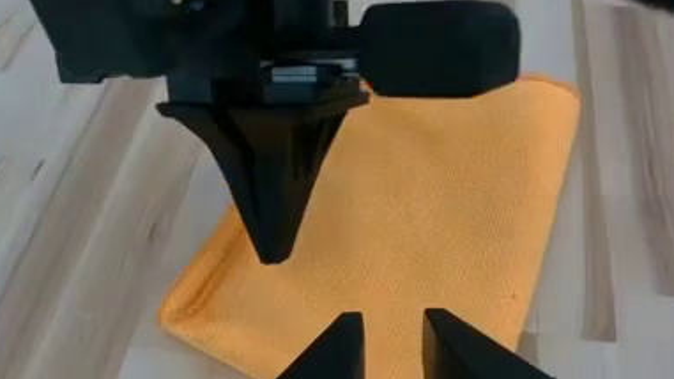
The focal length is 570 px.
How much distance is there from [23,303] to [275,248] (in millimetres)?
135

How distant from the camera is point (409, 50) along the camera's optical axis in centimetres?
17.9

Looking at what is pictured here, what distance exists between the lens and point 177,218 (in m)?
0.30

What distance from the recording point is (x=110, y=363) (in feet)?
0.84

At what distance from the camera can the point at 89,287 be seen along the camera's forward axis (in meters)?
0.28

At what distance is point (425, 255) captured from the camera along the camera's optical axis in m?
0.28

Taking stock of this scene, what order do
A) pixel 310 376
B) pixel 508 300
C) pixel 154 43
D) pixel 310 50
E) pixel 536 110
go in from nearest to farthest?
pixel 310 376, pixel 154 43, pixel 310 50, pixel 508 300, pixel 536 110

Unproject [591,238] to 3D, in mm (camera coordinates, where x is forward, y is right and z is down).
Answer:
(279, 125, 24)

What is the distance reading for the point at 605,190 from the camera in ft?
0.97

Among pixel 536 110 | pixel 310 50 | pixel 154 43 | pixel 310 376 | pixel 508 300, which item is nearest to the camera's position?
pixel 310 376

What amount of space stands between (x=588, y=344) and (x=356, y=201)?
130 millimetres

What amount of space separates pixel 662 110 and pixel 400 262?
0.18 metres

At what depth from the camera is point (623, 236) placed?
0.914 feet

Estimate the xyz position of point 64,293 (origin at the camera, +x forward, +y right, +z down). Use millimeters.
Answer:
(278, -135, 51)

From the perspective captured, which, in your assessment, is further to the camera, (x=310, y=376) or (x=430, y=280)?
(x=430, y=280)

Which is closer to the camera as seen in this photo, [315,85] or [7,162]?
[315,85]

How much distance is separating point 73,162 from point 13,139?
0.153ft

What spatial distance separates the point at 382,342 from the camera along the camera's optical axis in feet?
0.83

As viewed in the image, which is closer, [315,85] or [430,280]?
[315,85]

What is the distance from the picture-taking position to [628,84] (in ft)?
1.11

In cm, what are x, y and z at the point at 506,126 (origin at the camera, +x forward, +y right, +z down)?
(32.3, 9.4, -3.4)

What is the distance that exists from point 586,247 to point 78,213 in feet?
0.86

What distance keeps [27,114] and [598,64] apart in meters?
0.35
